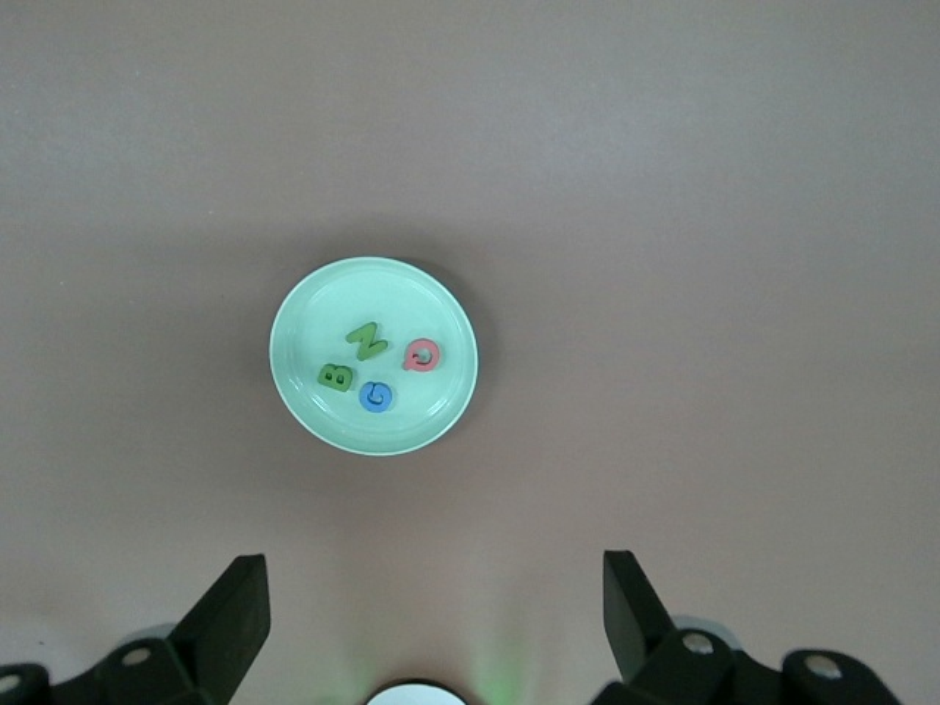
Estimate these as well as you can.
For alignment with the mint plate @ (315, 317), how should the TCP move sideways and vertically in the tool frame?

13.9 cm left / 5.0 cm up

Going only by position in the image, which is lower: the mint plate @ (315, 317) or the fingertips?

The fingertips

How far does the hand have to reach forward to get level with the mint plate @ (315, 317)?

Approx. 39.8 cm

